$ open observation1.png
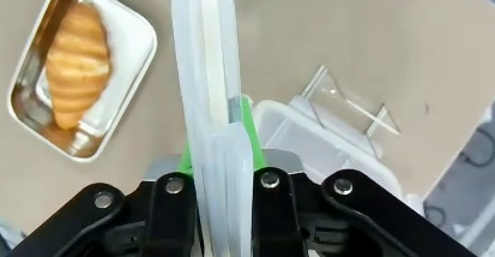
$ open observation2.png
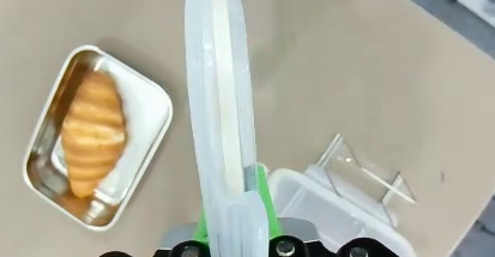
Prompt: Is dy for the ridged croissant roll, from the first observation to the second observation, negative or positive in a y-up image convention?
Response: negative

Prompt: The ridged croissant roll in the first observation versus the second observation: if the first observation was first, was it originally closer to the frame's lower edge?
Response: no

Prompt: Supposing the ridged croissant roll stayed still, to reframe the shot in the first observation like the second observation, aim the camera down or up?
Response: up

